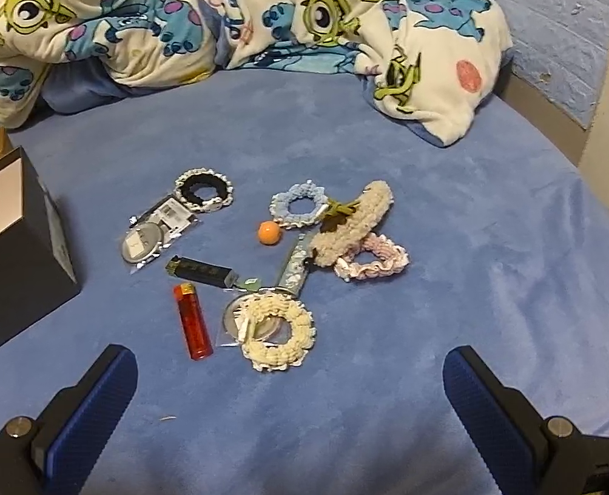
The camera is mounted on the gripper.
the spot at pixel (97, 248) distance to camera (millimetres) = 415
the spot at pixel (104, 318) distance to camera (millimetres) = 346
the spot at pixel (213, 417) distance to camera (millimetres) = 276
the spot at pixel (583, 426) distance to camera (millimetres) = 220
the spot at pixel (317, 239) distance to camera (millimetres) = 342
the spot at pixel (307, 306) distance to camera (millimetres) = 335
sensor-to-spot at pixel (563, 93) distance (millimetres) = 526
